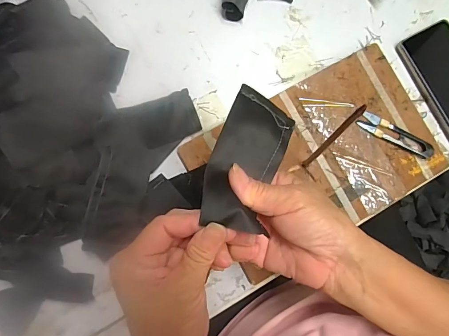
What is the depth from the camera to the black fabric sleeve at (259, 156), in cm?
25.8
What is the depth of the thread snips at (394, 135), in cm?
41.8
